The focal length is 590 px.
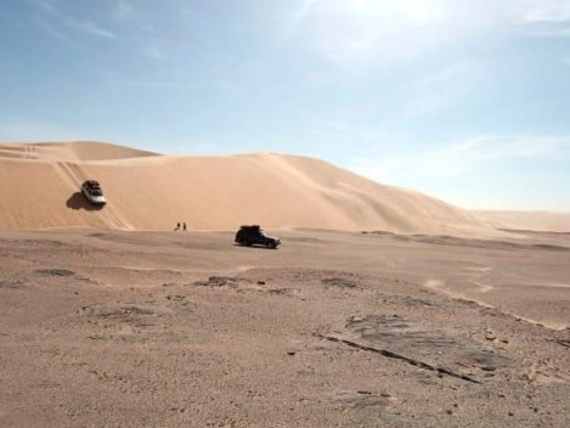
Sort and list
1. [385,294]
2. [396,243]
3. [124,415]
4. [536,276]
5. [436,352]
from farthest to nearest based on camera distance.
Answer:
[396,243] > [536,276] > [385,294] > [436,352] > [124,415]

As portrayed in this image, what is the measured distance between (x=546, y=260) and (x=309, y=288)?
20.0 metres

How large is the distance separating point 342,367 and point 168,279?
869cm

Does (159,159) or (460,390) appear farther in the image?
(159,159)

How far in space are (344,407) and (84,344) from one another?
14.1 feet

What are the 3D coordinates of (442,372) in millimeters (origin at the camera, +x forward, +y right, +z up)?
(8765, 2389, -2398)

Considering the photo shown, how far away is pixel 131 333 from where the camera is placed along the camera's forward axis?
391 inches

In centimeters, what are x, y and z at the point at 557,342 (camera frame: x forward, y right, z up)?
(1119, 531, -250)

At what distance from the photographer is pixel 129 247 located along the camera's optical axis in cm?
2339

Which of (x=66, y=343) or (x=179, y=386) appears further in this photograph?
(x=66, y=343)

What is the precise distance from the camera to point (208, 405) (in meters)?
6.98

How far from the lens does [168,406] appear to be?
22.5ft

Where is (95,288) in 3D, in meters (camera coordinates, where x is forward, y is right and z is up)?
(13.56, -4.29, -1.69)

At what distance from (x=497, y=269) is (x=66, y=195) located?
93.8ft

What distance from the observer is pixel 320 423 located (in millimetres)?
6602

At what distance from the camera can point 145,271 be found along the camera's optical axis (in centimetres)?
1713

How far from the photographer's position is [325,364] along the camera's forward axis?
892 centimetres

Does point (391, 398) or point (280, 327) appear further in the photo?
point (280, 327)

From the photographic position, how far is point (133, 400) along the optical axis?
6.96 m

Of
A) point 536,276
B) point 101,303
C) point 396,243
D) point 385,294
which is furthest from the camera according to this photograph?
point 396,243

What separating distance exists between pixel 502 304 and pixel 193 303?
846 cm

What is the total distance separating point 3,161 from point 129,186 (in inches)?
345

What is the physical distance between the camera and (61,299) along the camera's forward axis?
12.2 m
